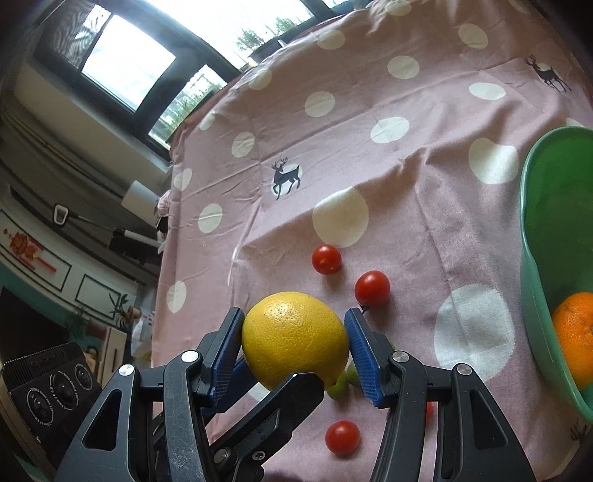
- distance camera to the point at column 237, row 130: 493 mm
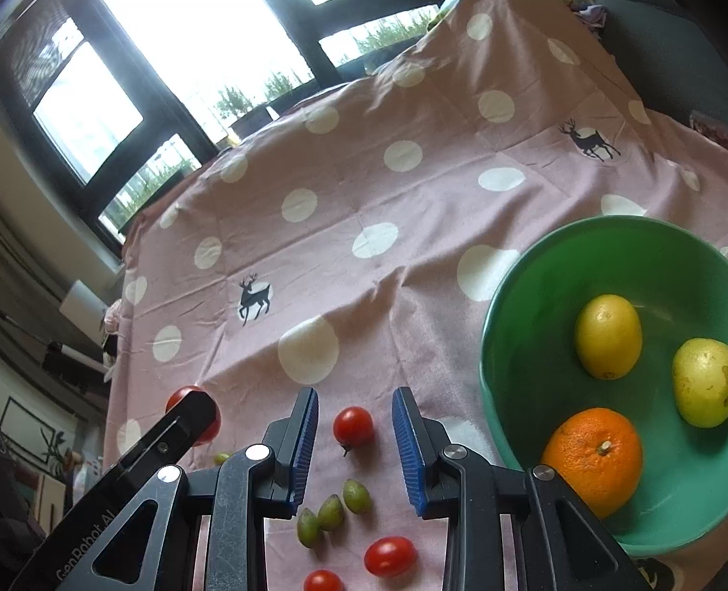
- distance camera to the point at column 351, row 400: 251 mm
